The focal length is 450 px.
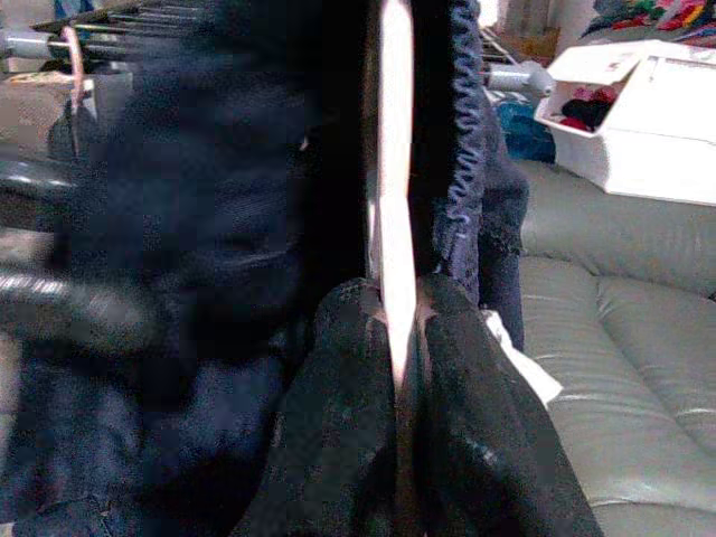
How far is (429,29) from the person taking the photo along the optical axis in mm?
87

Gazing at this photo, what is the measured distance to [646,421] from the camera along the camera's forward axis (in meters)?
0.561

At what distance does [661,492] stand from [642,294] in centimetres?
47.3

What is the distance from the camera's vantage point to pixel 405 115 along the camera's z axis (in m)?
0.083

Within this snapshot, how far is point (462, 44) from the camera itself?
0.280 ft

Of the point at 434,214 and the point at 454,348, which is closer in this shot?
the point at 454,348

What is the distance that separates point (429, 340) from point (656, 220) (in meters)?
1.001

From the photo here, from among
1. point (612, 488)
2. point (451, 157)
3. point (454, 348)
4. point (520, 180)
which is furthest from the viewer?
point (612, 488)

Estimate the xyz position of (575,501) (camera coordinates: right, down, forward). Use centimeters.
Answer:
(2.6, 2.9, 5.4)

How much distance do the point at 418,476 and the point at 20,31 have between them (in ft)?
1.737

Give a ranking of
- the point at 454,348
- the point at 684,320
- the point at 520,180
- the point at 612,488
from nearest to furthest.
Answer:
the point at 454,348 → the point at 520,180 → the point at 612,488 → the point at 684,320

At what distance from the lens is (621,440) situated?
1.745ft

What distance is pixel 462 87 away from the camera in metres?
0.088

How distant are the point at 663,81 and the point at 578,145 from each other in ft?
0.666

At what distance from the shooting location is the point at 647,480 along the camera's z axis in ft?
1.601

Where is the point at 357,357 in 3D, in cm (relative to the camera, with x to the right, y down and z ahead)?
(0.0, 1.4, 6.6)

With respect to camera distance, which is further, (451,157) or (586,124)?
(586,124)

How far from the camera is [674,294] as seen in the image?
87.0 centimetres

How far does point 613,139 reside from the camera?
34.25 inches

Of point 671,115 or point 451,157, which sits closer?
point 451,157

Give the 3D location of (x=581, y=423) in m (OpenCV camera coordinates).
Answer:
(0.277, 0.199, 0.554)

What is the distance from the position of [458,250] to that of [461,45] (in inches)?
1.56
